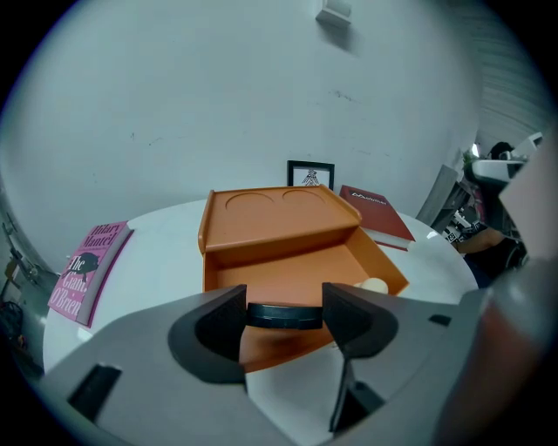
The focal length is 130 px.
1. Measure how far the surface at [184, 130] and the open orange box seen at [288, 265] are from each other. Answer in inches. Return JSON.
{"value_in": 15.4}
2. From the camera, how far is the open orange box seen at [288, 265] in inches? Return JSON.
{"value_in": 7.9}
3. Does the surface at [281, 270] appear closer to the camera than the surface at [265, 169] in this picture? Return JSON.
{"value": true}
4. 2 in — is the surface at [240, 307] closer than that to the camera? Return JSON.
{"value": false}
5. The surface at [206, 241] and the surface at [341, 241]: which is further from the camera? Return JSON.
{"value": "surface at [341, 241]"}
6. What's the depth to the surface at [184, 130] in inches? Return JSON.
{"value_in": 9.6}
7. How much distance separates the camera from the surface at [299, 212] in inches? Return JSON.
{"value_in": 8.5}
